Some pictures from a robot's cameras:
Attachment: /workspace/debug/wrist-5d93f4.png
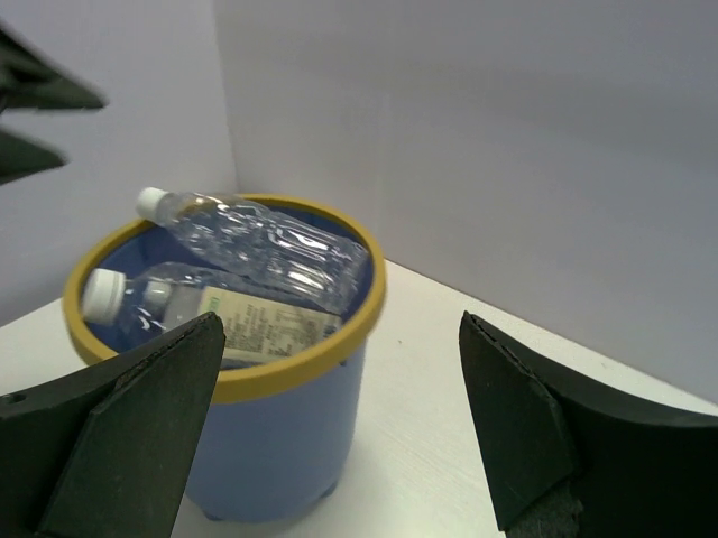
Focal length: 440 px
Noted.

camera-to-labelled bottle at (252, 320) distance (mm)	349
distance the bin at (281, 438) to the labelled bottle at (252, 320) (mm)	97
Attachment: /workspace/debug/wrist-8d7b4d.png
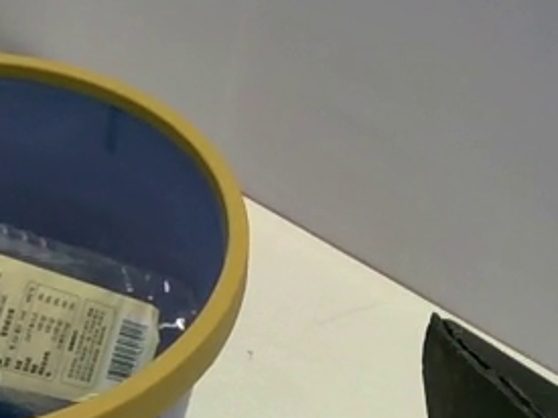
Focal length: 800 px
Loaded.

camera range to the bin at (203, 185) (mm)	386
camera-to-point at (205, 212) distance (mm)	384
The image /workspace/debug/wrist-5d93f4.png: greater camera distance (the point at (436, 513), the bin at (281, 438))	point at (436, 513)
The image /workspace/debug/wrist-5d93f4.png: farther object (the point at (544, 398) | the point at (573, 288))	point at (573, 288)
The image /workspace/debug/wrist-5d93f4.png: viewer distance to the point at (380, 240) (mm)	829
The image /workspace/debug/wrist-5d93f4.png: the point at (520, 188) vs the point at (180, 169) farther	point at (180, 169)
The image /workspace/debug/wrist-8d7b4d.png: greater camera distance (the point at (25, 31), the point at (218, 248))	point at (25, 31)
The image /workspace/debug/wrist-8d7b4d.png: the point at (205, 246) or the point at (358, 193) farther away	point at (358, 193)
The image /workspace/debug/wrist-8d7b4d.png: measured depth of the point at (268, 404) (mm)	613
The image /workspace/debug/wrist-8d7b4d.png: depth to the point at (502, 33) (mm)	604
